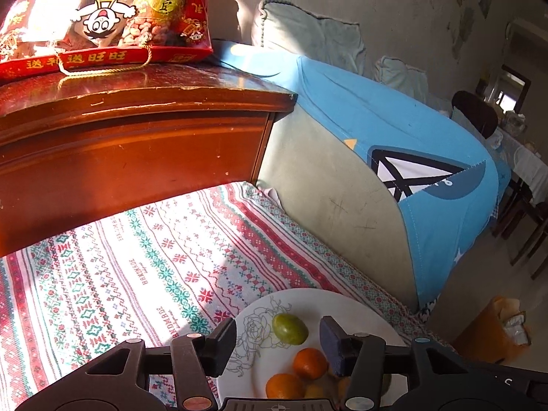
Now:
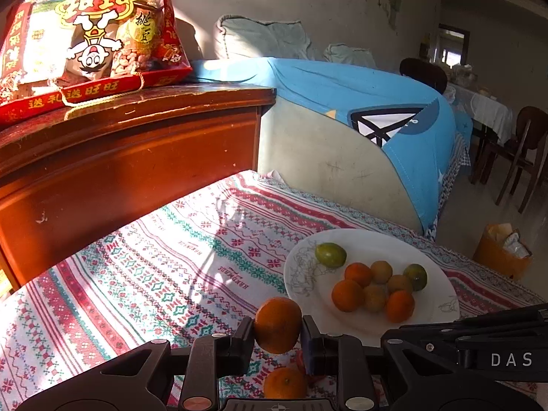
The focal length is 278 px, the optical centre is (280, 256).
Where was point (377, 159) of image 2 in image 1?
[388, 213]
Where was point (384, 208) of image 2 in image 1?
[380, 271]
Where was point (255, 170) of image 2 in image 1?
[253, 181]
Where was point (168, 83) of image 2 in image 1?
[184, 61]
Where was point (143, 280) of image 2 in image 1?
[78, 300]
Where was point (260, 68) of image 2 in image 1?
[285, 66]
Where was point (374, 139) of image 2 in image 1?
[392, 189]
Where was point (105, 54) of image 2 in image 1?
[116, 20]
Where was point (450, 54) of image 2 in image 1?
[506, 98]
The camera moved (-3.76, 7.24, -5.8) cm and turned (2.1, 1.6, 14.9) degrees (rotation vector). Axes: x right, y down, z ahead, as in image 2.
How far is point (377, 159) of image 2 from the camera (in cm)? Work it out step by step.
In image 1: (388, 213)
Lens distortion: too large to triangulate
Depth ≈ 37.1 cm
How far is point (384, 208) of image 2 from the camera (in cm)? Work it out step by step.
In image 1: (380, 271)
Lens distortion: too large to triangulate
Depth ≈ 40.1 cm
